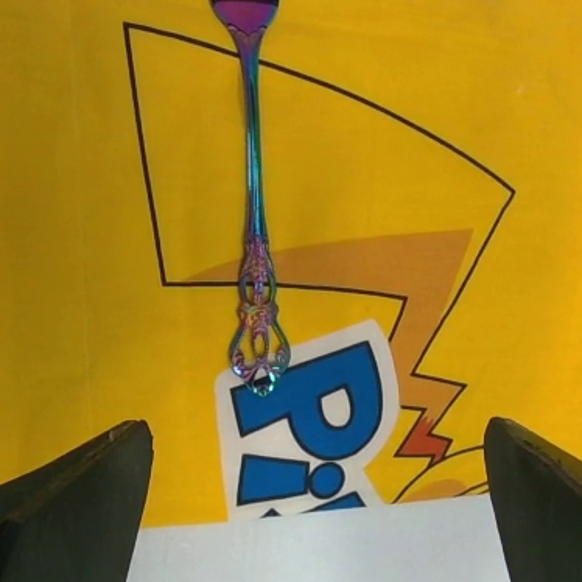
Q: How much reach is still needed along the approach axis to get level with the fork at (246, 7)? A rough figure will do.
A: 16cm
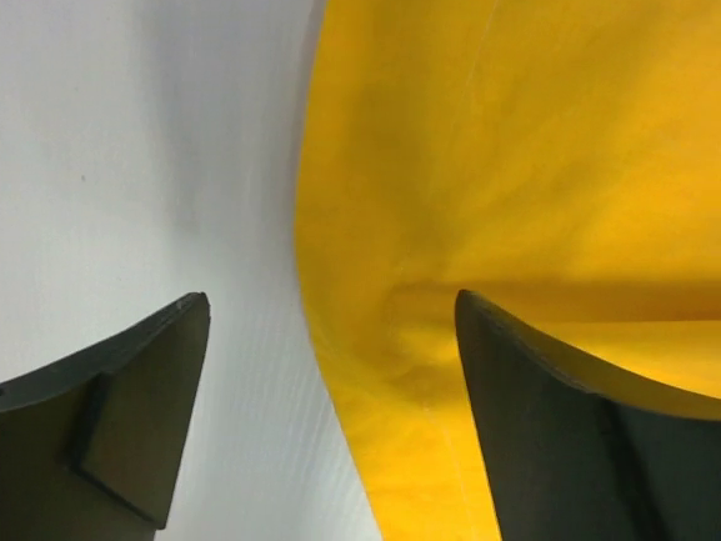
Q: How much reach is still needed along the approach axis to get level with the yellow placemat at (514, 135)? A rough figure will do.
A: 3cm
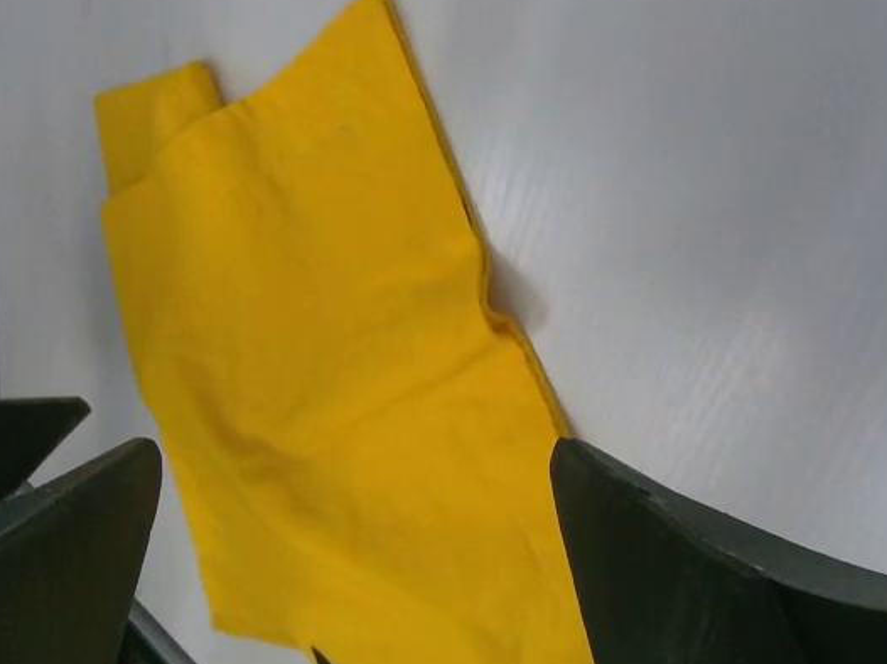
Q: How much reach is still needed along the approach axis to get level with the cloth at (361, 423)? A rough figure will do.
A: 12cm
